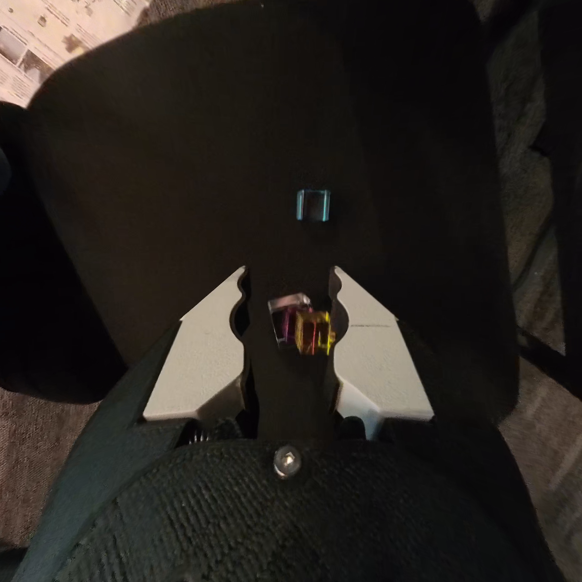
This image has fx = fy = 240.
[request] Distance of the spot at pixel <35, 197> from the lens, in mm? A rough figure will do. Spell it out.
[reply] three hundred ninety-seven millimetres
[request] Determine the additional camera distance of the cyan cube at <313, 204> over the yellow cube at <318, 333>. In mm, please. A rough figure will do. Spell it out.
[reply] forty-five millimetres
[request] What's the spatial distance between the cyan cube at <313, 204> and the yellow cube at <318, 333>, in mm? A rough figure will do. Spell it out.
[reply] one hundred seventeen millimetres
[request] Range to the spot at pixel <556, 134>, in mm? A rough figure will do. Spell it out.
[reply] two hundred thirty-three millimetres
[request] Is the spot at pixel <24, 72> more distant from the camera than 1000 millimetres? Write 1 for yes and 0 for no.
[reply] 0
[request] how far away is the spot at pixel <453, 500> from the camera in this shot
In mm, please. A rough figure will do. Spell it out.
[reply] forty-five millimetres
